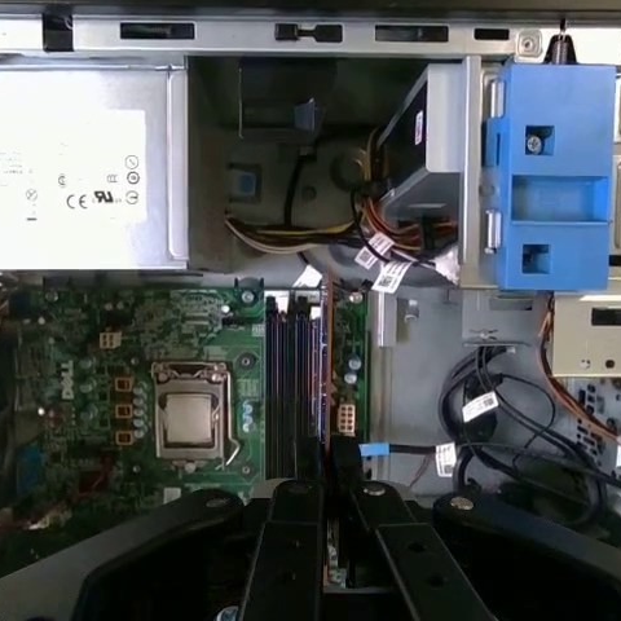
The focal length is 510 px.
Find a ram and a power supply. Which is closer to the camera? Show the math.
Ram: at (329, 362), depth: about 33.7 cm
Power supply: at (29, 168), depth: about 19.6 cm
Depths: 19.6 < 33.7
Answer: power supply
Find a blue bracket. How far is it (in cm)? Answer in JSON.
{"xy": [550, 176], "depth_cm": 18.6}
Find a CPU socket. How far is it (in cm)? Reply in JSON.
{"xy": [192, 418], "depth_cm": 34.4}
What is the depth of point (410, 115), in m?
0.220
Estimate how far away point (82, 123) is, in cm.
19.5
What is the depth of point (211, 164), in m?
0.268
